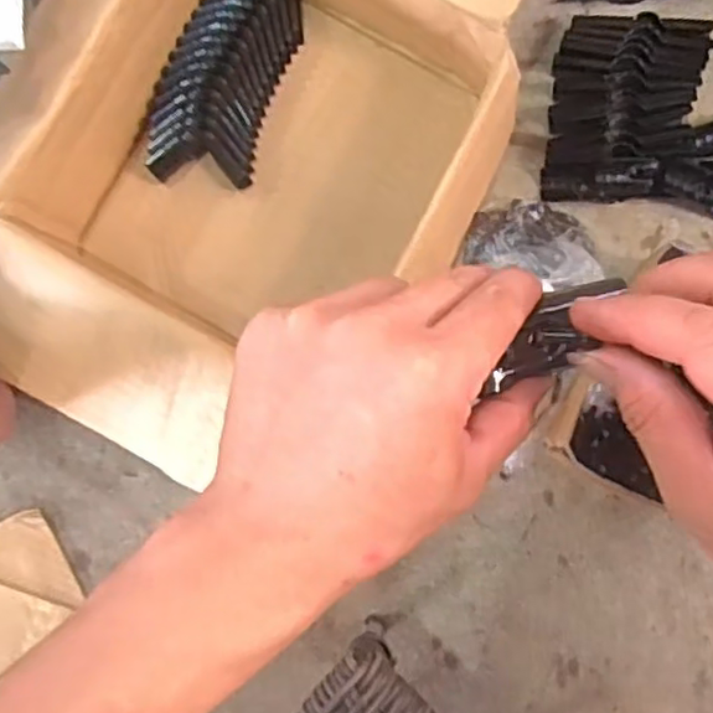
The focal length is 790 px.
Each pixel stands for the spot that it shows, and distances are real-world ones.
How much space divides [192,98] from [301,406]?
0.54m

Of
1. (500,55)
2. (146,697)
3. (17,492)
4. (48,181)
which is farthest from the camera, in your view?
(17,492)

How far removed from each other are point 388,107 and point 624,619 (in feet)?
1.68

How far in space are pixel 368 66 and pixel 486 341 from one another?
54.5 centimetres

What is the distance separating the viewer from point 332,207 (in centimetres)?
73.4

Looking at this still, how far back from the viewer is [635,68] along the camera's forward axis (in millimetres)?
686

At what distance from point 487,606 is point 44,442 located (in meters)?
0.42

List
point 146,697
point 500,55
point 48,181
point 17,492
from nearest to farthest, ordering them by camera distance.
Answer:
point 146,697 → point 500,55 → point 48,181 → point 17,492

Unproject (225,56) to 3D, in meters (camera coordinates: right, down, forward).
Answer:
(-0.114, -0.266, 0.727)

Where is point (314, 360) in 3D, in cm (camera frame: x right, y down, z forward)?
(-1.3, 0.1, 26.0)

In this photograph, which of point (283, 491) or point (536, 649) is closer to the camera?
point (283, 491)

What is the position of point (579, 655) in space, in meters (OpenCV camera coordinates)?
(0.199, 0.266, 0.678)

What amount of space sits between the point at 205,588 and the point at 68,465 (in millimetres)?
534

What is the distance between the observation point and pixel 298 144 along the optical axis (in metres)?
0.74

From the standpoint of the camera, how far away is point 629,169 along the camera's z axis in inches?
27.29

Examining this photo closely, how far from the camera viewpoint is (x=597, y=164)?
699 millimetres

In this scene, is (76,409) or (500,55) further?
(76,409)

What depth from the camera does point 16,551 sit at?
74.0 cm

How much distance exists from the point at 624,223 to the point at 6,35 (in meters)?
0.51

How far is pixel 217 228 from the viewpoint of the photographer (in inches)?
29.10

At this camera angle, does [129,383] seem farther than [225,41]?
No

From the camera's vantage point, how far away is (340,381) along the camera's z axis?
254 millimetres

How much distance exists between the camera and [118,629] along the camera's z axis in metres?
0.26
